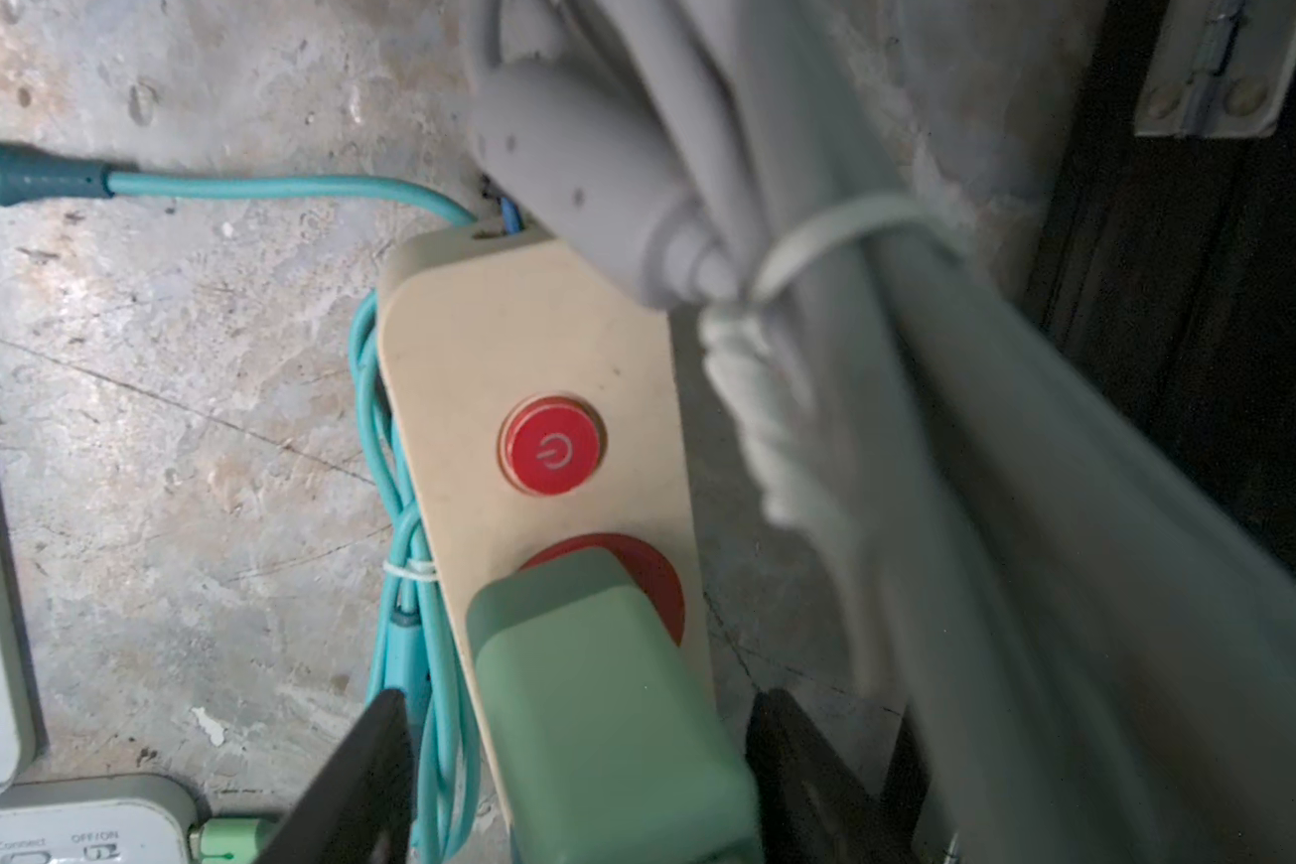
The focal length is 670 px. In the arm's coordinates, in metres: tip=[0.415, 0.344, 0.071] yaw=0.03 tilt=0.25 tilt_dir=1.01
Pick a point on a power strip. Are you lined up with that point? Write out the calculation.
Power strip: pixel (523, 339)
Spot straight below the gripper: (530, 509)
Error right in the picture: about -0.004 m
Error up in the picture: about 0.048 m
Picture right, in the arm's axes = (cos(yaw), sin(yaw)) = (cos(0.03), sin(0.03)) = (1.000, 0.030)
Picture up, in the arm's axes = (-sin(yaw), cos(yaw)) = (-0.030, 1.000)
Move = error right * picture right + error up * picture up = -0.004 * (1.000, 0.030) + 0.048 * (-0.030, 1.000) = (-0.005, 0.048) m
New position = tip + move = (0.415, 0.344) + (-0.005, 0.048) = (0.410, 0.392) m
Distance to move = sqrt((-0.005)^2 + 0.048^2) = 0.048 m
Lined up (within 0.02 m)? 0.048 >= 0.02, so no
